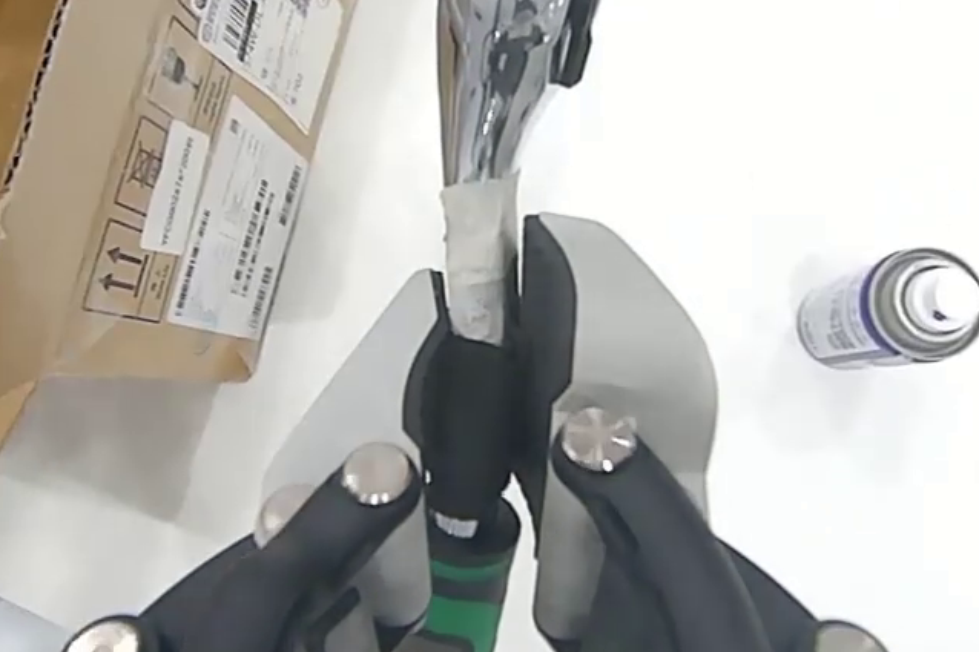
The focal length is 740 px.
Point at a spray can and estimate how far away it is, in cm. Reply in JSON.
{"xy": [890, 310], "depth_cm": 28.1}
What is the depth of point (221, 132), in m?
0.308
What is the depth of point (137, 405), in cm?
40.3
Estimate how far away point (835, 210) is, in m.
0.382
